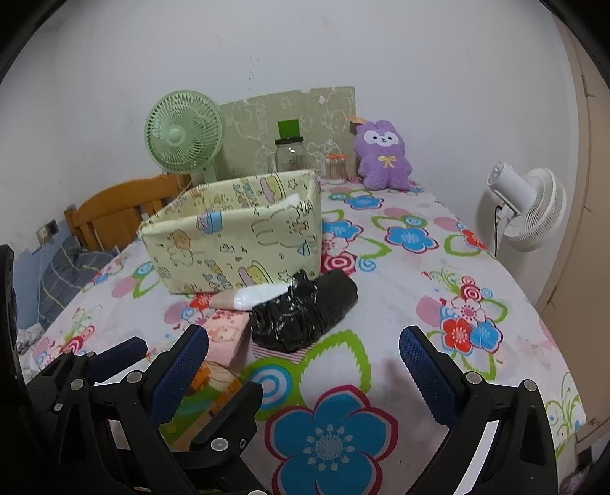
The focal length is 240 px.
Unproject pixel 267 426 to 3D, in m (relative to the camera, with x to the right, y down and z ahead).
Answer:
(-0.025, 0.114, 0.131)

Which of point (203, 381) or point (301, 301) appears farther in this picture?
point (301, 301)

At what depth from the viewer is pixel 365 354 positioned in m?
0.175

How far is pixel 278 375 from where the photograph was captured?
0.552ft

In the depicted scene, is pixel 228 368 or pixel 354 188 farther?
pixel 354 188

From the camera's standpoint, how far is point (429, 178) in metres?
0.642

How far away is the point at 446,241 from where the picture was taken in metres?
0.305

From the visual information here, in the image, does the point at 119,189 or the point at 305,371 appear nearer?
the point at 305,371

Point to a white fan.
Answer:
[530,206]

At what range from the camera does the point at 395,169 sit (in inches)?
20.09

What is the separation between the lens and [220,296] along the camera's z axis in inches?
8.99

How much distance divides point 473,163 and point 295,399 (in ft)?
2.742

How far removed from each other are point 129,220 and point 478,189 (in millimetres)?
1371

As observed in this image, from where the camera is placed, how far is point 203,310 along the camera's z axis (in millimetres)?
243

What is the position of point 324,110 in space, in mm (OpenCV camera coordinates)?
(60, -434, 578)

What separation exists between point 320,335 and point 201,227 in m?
0.149

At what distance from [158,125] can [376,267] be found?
1.855ft

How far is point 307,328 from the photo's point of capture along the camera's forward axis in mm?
181
